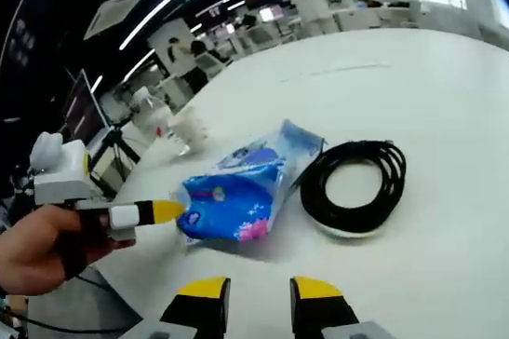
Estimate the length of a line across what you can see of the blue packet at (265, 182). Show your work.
True size ≈ 18.5 cm
Edge pixels: (184, 232), (320, 150)
Size in the image = √((320 − 184)² + (232 − 150)²) = 159 px
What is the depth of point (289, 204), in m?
0.210
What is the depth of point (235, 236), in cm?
18.2
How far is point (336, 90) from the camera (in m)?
0.324
